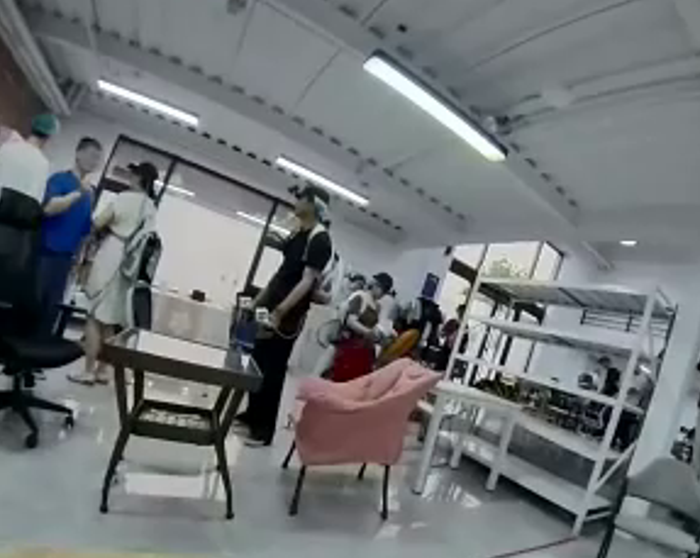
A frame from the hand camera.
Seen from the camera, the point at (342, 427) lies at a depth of 185 cm.
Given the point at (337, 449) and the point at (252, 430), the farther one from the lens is the point at (252, 430).
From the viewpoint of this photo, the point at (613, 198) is 306 cm away.
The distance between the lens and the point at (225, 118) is 483 cm.
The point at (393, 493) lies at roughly 220 cm from the camera.
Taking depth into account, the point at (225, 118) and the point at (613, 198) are 440 cm apart.
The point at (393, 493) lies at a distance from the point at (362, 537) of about 67 cm.
